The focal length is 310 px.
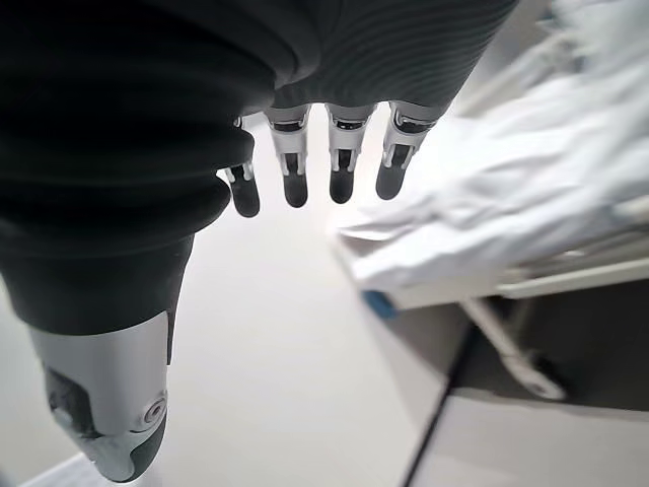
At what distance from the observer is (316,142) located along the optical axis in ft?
3.604

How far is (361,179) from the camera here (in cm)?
112.8

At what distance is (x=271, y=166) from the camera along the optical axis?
98.3cm
